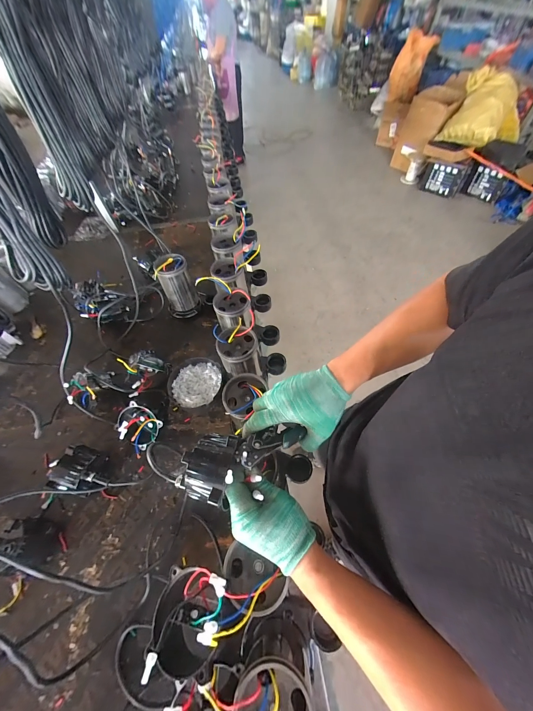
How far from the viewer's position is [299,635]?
1.334 feet

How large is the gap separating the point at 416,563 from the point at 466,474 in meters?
0.115

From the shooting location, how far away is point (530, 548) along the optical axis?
159 millimetres

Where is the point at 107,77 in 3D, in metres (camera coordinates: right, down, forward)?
(-0.530, -0.925, 0.839)

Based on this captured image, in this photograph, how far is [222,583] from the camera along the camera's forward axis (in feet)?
1.024

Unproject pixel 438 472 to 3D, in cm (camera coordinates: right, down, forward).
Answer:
(15.8, 10.7, 23.0)

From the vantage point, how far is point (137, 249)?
3.494 feet

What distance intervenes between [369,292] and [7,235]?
2065 mm

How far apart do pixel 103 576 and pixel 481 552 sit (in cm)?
62.9

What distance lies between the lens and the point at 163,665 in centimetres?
29.0

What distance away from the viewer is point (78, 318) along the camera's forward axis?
32.23 inches

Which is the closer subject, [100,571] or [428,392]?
[428,392]

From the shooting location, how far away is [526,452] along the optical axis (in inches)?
6.47

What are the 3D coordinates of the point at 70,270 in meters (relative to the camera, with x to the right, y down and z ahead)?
(-0.766, -0.334, 0.984)

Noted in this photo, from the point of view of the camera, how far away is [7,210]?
402mm

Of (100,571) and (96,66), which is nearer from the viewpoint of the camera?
(100,571)

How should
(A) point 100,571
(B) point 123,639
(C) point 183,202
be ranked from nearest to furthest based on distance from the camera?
(B) point 123,639
(A) point 100,571
(C) point 183,202

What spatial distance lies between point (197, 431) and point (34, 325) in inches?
27.09

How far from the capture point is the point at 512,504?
0.171 metres

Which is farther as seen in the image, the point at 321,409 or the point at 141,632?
the point at 141,632

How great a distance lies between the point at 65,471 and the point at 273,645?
503 millimetres

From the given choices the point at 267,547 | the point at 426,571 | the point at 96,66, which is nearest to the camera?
the point at 426,571

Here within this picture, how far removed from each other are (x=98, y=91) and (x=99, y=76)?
0.058 m
